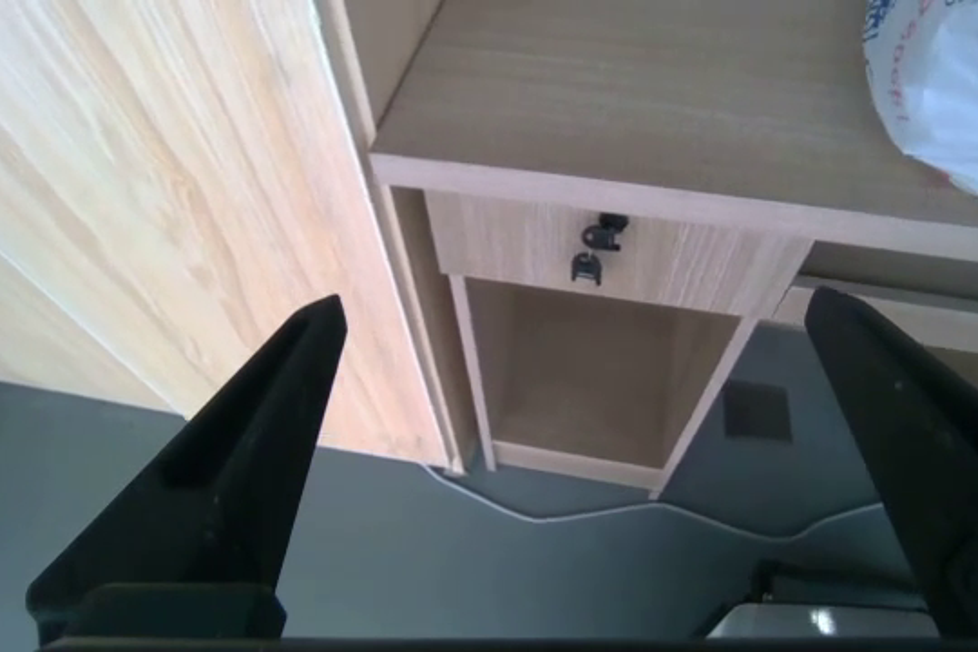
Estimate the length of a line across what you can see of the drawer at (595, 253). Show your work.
Physical size ≈ 29.4 cm
Edges: (434, 231), (793, 280)
Apparent size = √((793 − 434)² + (280 − 231)²) = 362 px
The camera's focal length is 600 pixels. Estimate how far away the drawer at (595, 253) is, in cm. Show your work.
Depth = focal length × physical size ÷ apparent size = 600 × 29.4 ÷ 362 = 48.7 cm
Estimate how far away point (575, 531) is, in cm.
98.6
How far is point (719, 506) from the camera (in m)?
1.00
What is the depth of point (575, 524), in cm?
99.4
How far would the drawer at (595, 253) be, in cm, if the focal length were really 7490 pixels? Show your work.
Depth = focal length × physical size ÷ apparent size = 7490 × 29.4 ÷ 362 = 608.3 cm
